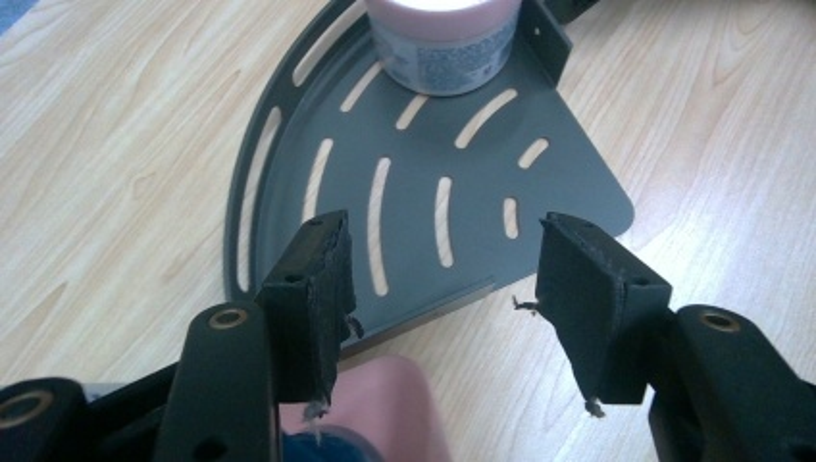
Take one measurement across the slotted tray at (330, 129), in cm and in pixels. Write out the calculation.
Physical size ≈ 21.4 cm
Edges: (227, 225), (555, 86)
Size in the image = √((555 - 227)² + (225 - 86)²) = 356 px
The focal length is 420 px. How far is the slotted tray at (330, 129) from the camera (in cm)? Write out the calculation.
Depth = focal length × physical size / size in the image = 420 × 21.4 / 356 = 25.2 cm
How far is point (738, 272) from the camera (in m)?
0.225
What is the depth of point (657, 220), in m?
0.237
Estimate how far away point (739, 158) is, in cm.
24.5
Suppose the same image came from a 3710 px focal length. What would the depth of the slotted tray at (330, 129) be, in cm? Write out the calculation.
Depth = focal length × physical size / size in the image = 3710 × 21.4 / 356 = 223.0 cm
